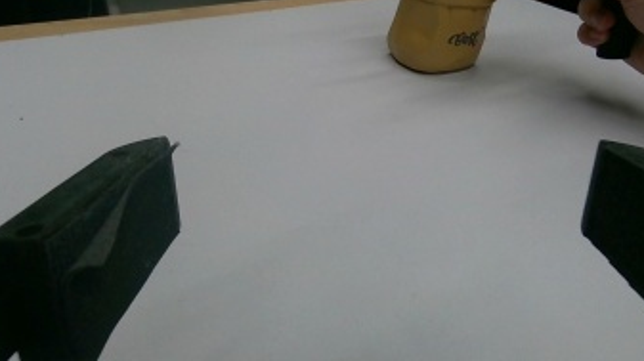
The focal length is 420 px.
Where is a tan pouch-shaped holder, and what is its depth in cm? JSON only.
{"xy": [438, 29], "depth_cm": 33.1}
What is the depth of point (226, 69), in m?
0.330
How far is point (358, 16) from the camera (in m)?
0.474
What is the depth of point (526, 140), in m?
0.283
